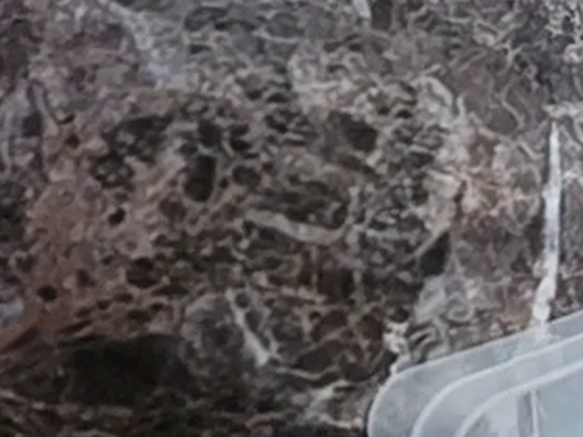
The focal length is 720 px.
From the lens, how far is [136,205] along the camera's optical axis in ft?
0.286

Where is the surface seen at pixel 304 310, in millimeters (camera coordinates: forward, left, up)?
(96, -2, -12)

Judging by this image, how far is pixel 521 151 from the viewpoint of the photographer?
11.1 cm

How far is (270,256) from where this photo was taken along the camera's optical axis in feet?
0.309

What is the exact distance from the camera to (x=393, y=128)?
10.1cm

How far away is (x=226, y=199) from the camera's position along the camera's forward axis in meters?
0.092

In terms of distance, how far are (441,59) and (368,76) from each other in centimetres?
1.3

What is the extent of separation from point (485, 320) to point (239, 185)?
4.5 cm

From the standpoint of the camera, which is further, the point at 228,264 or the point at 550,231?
the point at 550,231

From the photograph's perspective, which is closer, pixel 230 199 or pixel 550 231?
pixel 230 199

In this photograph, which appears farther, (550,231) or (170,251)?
(550,231)

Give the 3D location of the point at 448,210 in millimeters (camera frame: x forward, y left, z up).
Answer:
(105, -23, 1)

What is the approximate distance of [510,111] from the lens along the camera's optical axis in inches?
4.32

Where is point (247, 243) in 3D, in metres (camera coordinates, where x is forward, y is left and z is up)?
(0.093, 0.006, -0.003)

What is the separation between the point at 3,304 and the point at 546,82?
0.294 feet

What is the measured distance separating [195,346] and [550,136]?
67mm

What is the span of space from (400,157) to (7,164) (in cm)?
5.4

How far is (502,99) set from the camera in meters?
0.109

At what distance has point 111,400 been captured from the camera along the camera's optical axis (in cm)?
8.6

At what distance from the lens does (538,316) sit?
113 millimetres

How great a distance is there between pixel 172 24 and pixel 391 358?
55 millimetres
